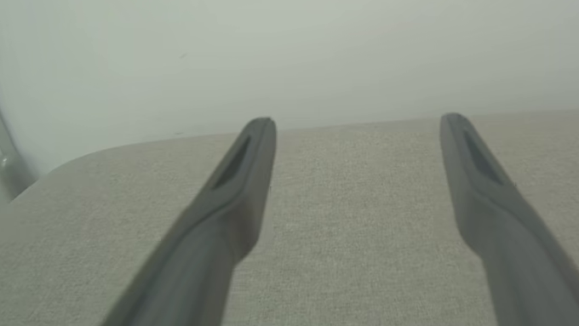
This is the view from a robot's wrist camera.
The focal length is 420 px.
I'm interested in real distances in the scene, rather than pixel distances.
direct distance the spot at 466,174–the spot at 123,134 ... 82.9 cm.
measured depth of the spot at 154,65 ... 74.9 cm.
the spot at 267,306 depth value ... 30.3 cm.
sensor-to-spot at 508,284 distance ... 6.6 cm.
